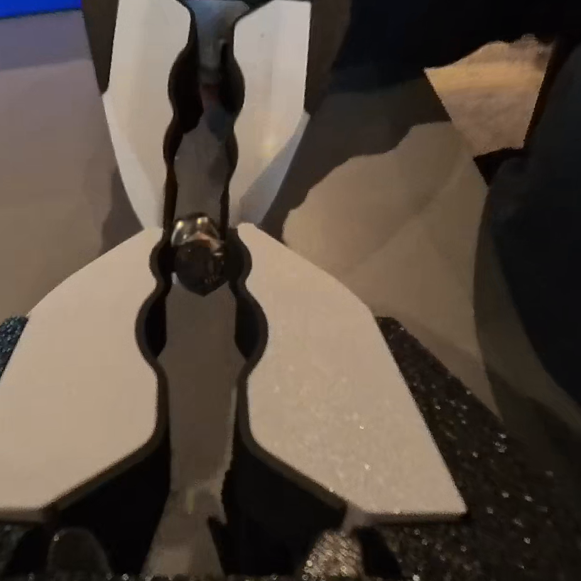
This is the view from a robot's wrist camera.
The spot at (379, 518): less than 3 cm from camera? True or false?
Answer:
false
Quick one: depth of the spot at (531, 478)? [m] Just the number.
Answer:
0.076
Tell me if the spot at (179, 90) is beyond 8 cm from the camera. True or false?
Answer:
true
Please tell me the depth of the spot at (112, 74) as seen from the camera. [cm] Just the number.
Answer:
16.1
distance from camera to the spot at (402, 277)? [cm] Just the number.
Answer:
23.9
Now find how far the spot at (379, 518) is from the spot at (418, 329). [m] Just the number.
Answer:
0.163
